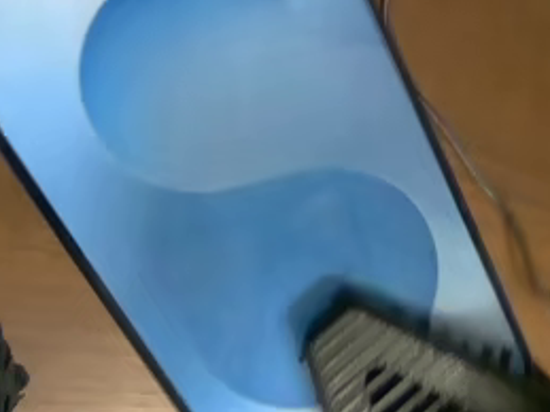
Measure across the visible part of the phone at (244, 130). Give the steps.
Real size ≈ 7.3 cm
Edge pixels: (50, 220), (396, 62)
Size in pixels = √((396 - 50)² + (220 - 62)²) = 380 px
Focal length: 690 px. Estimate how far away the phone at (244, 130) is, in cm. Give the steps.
Distance = focal length · real size / size in pixels = 690 · 7.3 / 380 = 13.3 cm
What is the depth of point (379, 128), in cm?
14.2
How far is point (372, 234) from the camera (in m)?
0.15
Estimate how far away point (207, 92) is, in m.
0.13
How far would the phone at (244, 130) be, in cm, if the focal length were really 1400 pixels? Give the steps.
Distance = focal length · real size / size in pixels = 1400 · 7.3 / 380 = 26.9 cm
